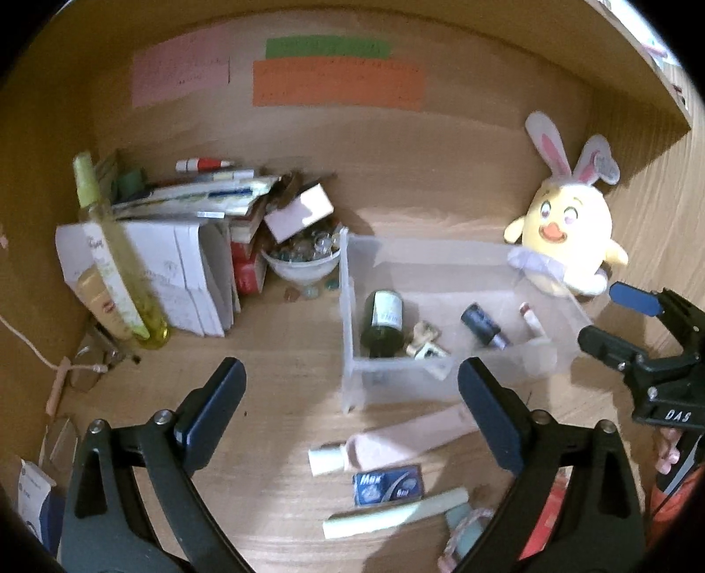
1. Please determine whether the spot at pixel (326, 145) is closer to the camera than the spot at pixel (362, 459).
no
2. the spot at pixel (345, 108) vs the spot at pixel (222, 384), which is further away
the spot at pixel (345, 108)
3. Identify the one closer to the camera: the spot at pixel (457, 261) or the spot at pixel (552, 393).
the spot at pixel (552, 393)
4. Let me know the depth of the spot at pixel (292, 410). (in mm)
around 212 mm
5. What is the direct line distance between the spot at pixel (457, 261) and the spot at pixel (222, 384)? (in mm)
around 292 mm
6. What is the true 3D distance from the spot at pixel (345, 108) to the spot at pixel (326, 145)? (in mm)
around 54 mm
